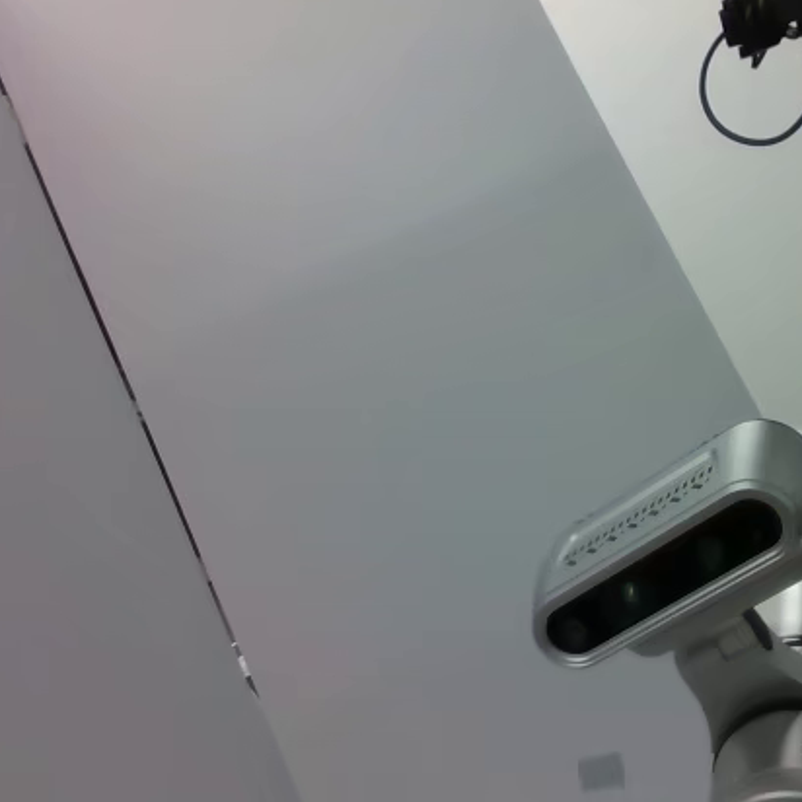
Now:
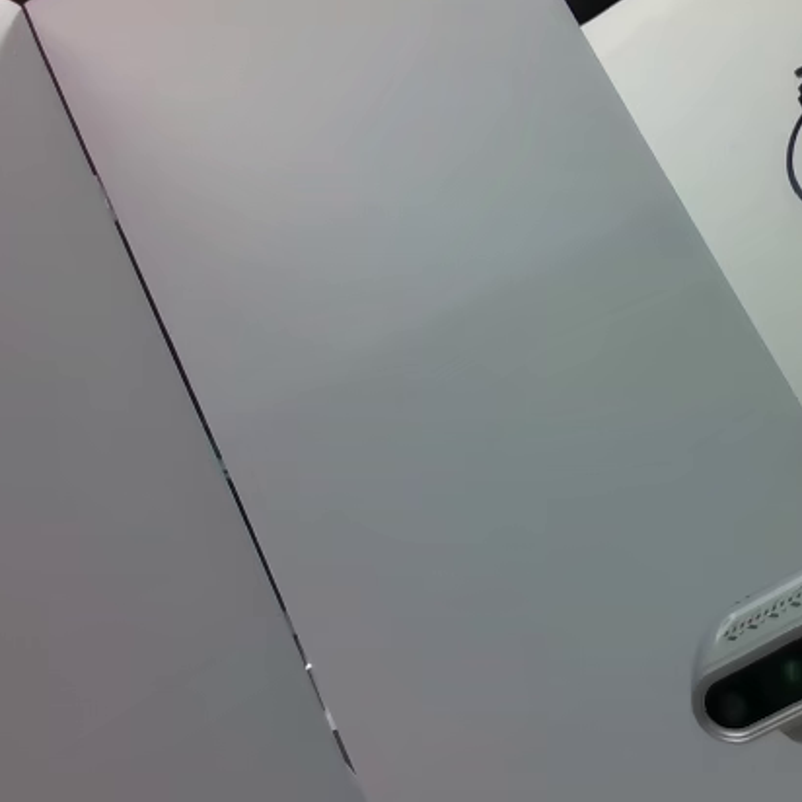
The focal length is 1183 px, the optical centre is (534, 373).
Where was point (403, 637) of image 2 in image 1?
[321, 582]
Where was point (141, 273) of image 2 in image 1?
[53, 200]
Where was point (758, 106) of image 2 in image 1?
[700, 57]
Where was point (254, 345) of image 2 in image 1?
[171, 280]
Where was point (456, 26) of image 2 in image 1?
out of view
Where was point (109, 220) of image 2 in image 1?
[21, 144]
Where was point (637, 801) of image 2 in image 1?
[551, 747]
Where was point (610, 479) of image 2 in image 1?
[535, 427]
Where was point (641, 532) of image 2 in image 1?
[565, 481]
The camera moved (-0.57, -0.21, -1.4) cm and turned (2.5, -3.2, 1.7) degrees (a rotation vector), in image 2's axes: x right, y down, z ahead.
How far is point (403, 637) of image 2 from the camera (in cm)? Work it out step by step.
In image 1: (321, 582)
Lens distortion: small
With the camera's turn undone = (321, 582) rotated by (-2.5, 3.2, -1.7) degrees = (394, 639)
Shift in x = 394 - 403 = -9 px, too small to triangulate
Depth by eye ≈ 85.3 cm
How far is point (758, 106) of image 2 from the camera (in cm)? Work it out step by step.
In image 1: (700, 57)
Lens distortion: small
With the camera's turn undone = (700, 57) rotated by (-2.5, 3.2, -1.7) degrees = (757, 103)
Shift in y = 103 - 106 = -3 px, too small to triangulate
Depth by eye ≈ 302.9 cm
